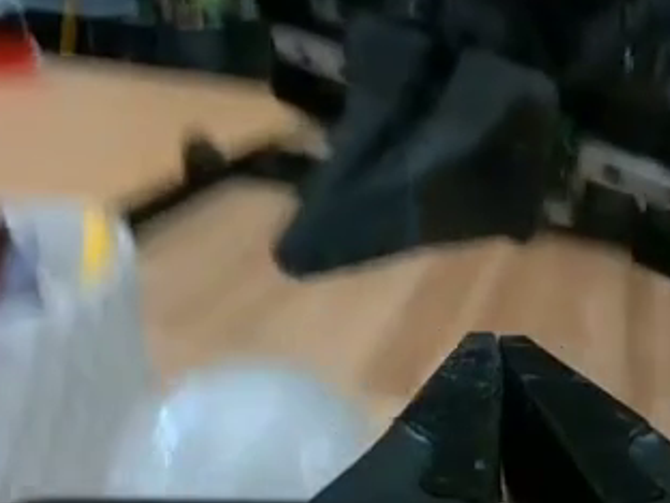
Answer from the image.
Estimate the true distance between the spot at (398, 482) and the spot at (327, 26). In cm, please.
21 centimeters
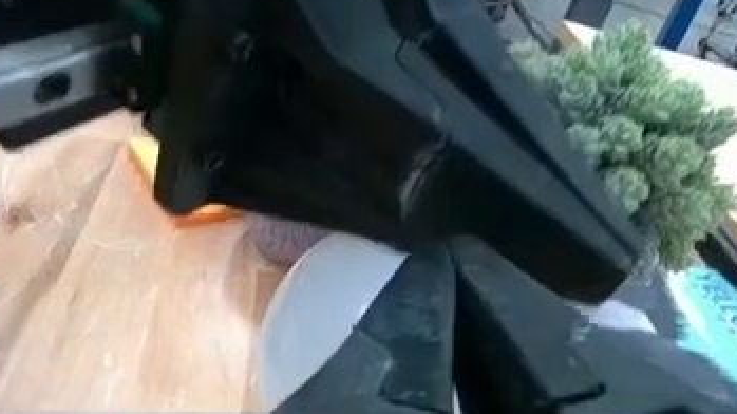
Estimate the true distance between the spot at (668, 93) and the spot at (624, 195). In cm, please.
7 centimeters
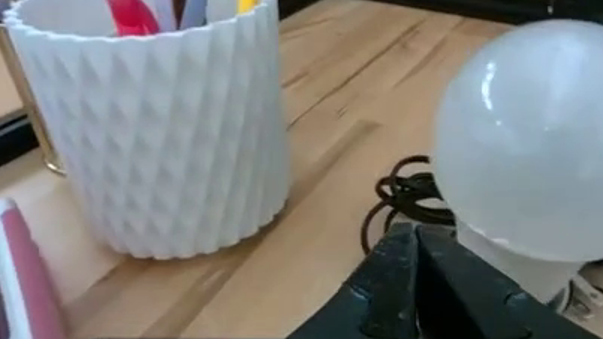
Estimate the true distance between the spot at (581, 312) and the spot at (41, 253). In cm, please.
28 centimeters
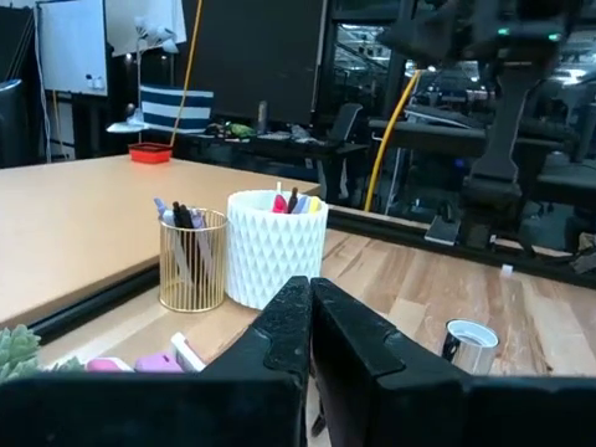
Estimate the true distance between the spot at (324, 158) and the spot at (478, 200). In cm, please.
184 centimeters
